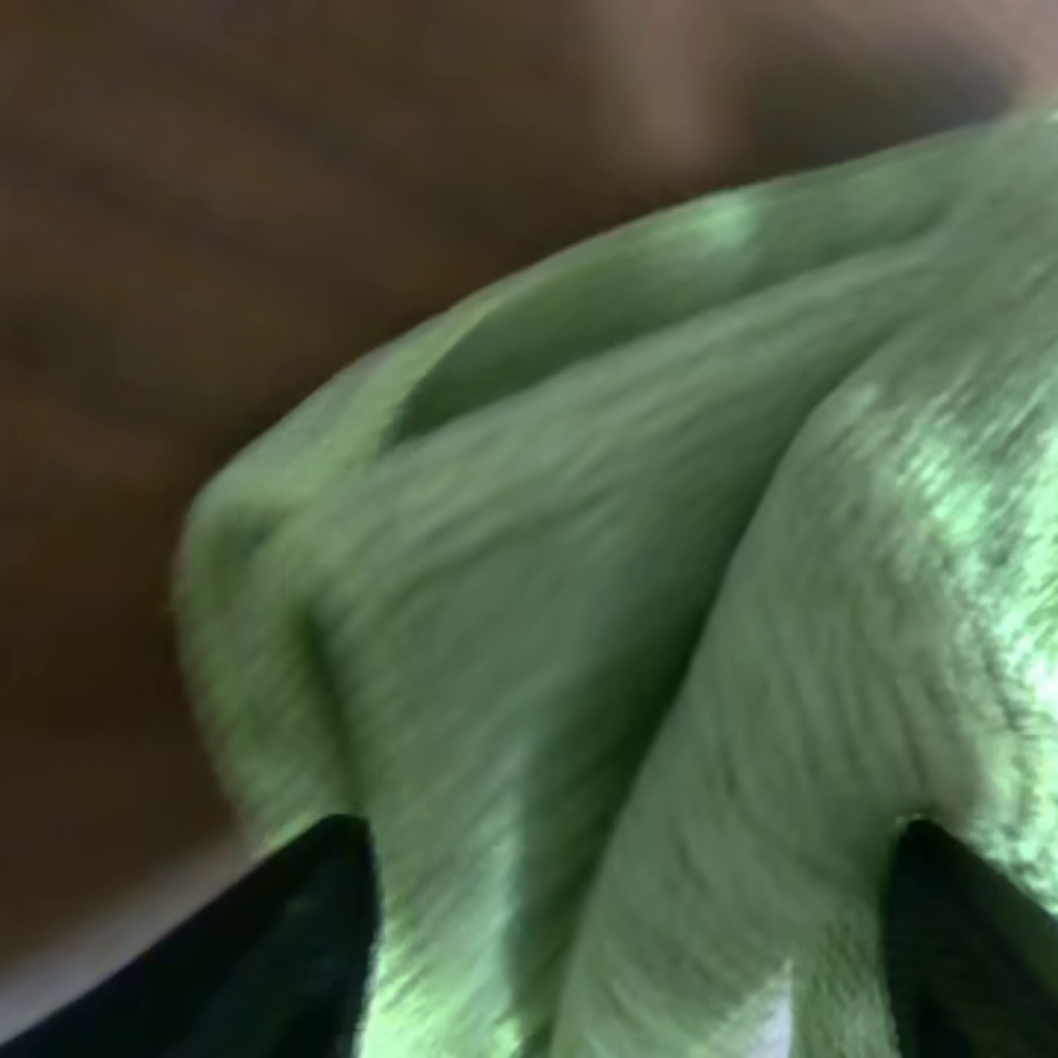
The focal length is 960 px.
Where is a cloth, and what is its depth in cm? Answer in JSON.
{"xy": [703, 577], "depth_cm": 10.6}
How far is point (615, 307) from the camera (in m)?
0.119
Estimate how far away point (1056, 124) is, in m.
0.140
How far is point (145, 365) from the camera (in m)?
0.093
